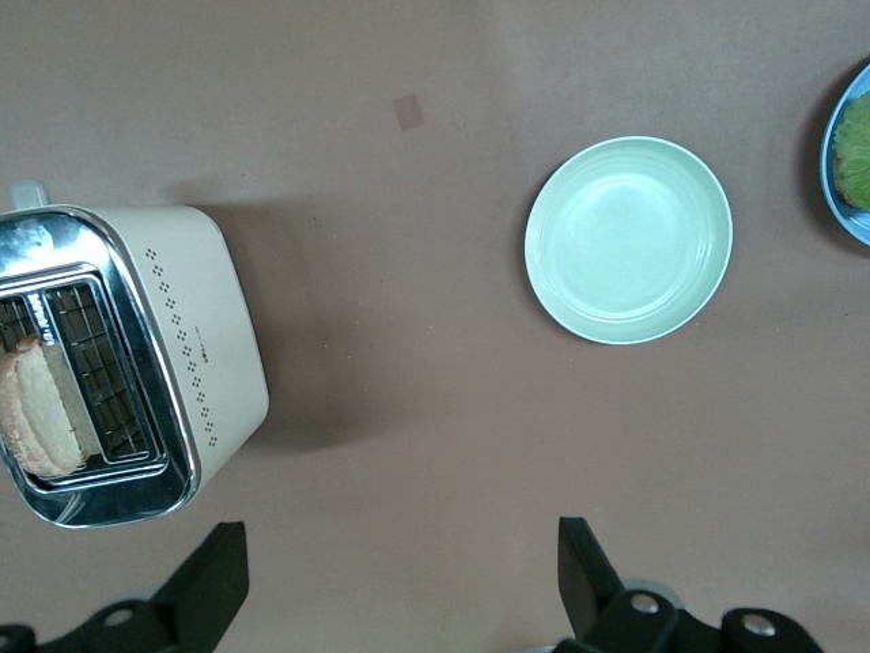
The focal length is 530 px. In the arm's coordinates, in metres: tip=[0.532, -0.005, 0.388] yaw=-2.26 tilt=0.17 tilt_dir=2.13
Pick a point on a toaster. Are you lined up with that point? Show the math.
Toaster: at (133, 289)
Where the gripper would land: (449, 298)
Error right in the picture ≈ -0.220 m
Error up in the picture ≈ 0.043 m
Picture right, in the arm's axes = (cos(yaw), sin(yaw)) = (cos(-2.26), sin(-2.26)) = (-0.636, -0.772)
Picture up, in the arm's axes = (-sin(yaw), cos(yaw)) = (0.772, -0.636)
Move = error right × picture right + error up × picture up = -0.220 × (-0.636, -0.772) + 0.043 × (0.772, -0.636) = (0.173, 0.142) m
New position = tip + move = (0.532, -0.005) + (0.173, 0.142) = (0.705, 0.137) m
Length of the move = √(0.173² + 0.142²) = 0.224 m
Lined up (within 0.02 m)? 0.224 ≥ 0.02, so no
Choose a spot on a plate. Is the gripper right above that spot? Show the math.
Plate: at (630, 237)
Where the gripper would land: (449, 298)
Error right in the picture ≈ 0.181 m
Error up in the picture ≈ 0.061 m
Picture right, in the arm's axes = (cos(yaw), sin(yaw)) = (cos(-2.26), sin(-2.26)) = (-0.636, -0.772)
Picture up, in the arm's axes = (-sin(yaw), cos(yaw)) = (0.772, -0.636)
Move = error right × picture right + error up × picture up = 0.181 × (-0.636, -0.772) + 0.061 × (0.772, -0.636) = (-0.068, -0.179) m
New position = tip + move = (0.532, -0.005) + (-0.068, -0.179) = (0.464, -0.184) m
Length of the move = √((-0.068)² + (-0.179)²) = 0.191 m
Lined up (within 0.02 m)? 0.191 ≥ 0.02, so no
